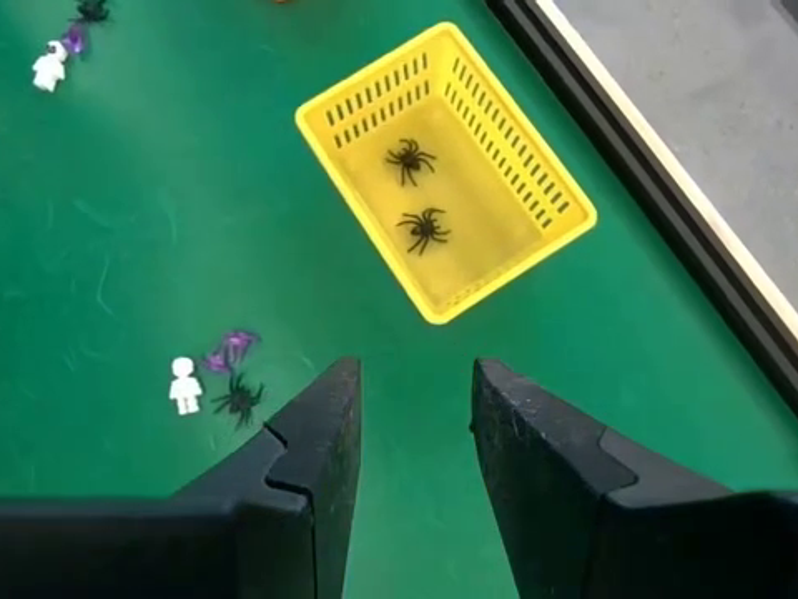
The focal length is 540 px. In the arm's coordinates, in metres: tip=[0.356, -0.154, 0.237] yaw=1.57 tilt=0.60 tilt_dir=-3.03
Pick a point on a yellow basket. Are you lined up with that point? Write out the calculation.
Yellow basket: at (426, 99)
Where the gripper would land if lowered straight down: (424, 415)
Error right in the picture ≈ 0.005 m
Error up in the picture ≈ 0.209 m
Picture right, in the arm's axes = (cos(yaw), sin(yaw)) = (cos(1.57), sin(1.57)) = (0.001, 1.000)
Picture up, in the arm's axes = (-sin(yaw), cos(yaw)) = (-1.000, 0.001)
Move = error right * picture right + error up * picture up = 0.005 * (0.001, 1.000) + 0.209 * (-1.000, 0.001) = (-0.209, 0.005) m
New position = tip + move = (0.356, -0.154) + (-0.209, 0.005) = (0.147, -0.149) m
Length of the move = sqrt((-0.209)^2 + 0.005^2) = 0.209 m
Lined up (within 0.02 m)? 0.209 >= 0.02, so no
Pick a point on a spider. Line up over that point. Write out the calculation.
Spider: at (408, 157)
Where the gripper would land if lowered straight down: (424, 415)
Error right in the picture ≈ -0.008 m
Error up in the picture ≈ 0.170 m
Picture right, in the arm's axes = (cos(yaw), sin(yaw)) = (cos(1.57), sin(1.57)) = (0.001, 1.000)
Picture up, in the arm's axes = (-sin(yaw), cos(yaw)) = (-1.000, 0.001)
Move = error right * picture right + error up * picture up = -0.008 * (0.001, 1.000) + 0.170 * (-1.000, 0.001) = (-0.170, -0.008) m
New position = tip + move = (0.356, -0.154) + (-0.170, -0.008) = (0.186, -0.162) m
Length of the move = sqrt((-0.170)^2 + (-0.008)^2) = 0.170 m
Already lined up (within 0.02 m)? 0.170 >= 0.02, so no
